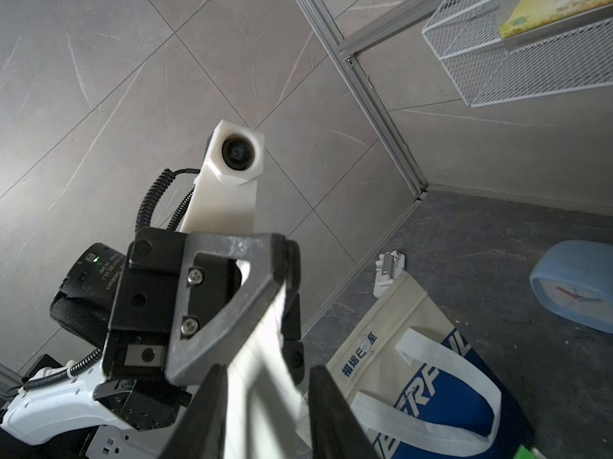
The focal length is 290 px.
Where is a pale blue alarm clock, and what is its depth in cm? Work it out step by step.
Position in the image: (588, 281)
Opposite edges: (575, 321), (604, 243)
Size in pixels = √((604 − 575)² + (321 − 243)²) = 83 px
Physical size ≈ 10.4 cm
Depth = focal length × physical size ÷ size in pixels = 290 × 10.4 ÷ 83 = 36.3 cm
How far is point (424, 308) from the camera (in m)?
0.323
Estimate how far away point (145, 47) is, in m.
0.606
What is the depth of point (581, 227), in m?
0.485
